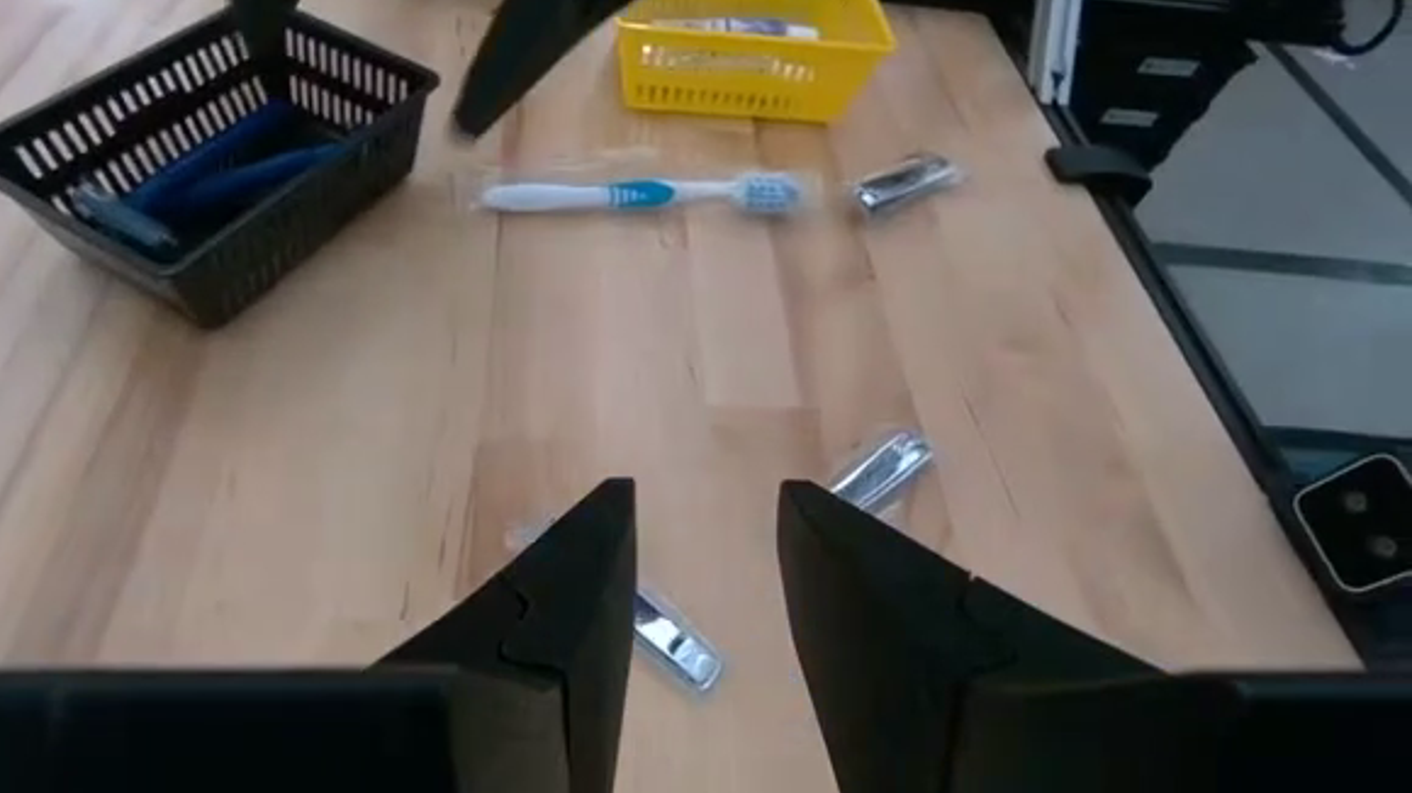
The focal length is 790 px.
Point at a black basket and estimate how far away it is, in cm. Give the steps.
Position in the image: (149, 110)
Opposite edges: (69, 244), (421, 66)
Apparent size = sqrt((421 - 69)**2 + (244 - 66)**2) = 394 px
Physical size ~ 16.1 cm
Distance from the camera = focal length * physical size / apparent size = 790 * 16.1 / 394 = 32.3 cm
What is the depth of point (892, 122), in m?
0.47
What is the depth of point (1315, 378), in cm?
147.2
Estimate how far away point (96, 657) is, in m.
0.24
